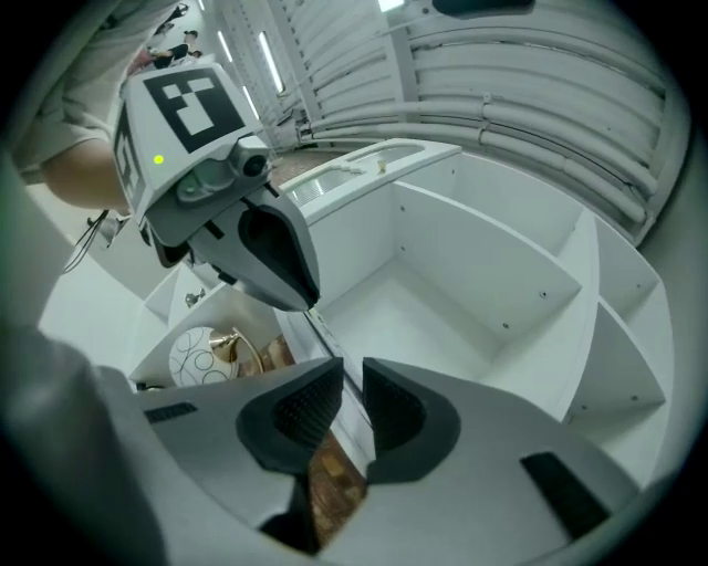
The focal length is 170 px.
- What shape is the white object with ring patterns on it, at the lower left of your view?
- Round, like a disc
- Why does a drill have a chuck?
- The chuck grips the drill bit firmly so that it turns with the drill.
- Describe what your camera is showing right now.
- A fisheye view shows gripper jaws in front of white shelving, with a second gripper bearing a black-and-white marker beside a person's arm.
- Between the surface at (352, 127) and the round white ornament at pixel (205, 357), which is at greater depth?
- The surface at (352, 127).
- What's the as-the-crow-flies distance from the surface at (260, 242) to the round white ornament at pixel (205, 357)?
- 0.225 m.
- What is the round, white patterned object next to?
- It is next to a curved gold-coloured object.
